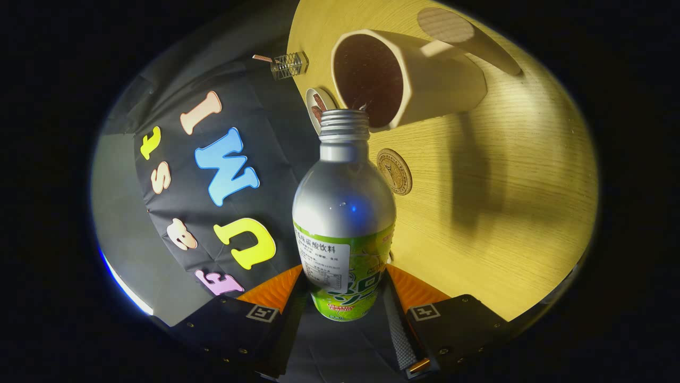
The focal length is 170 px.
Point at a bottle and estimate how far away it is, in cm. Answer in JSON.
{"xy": [343, 202], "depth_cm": 8.2}
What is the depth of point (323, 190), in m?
0.084
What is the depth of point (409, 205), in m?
0.380
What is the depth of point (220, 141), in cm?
58.7
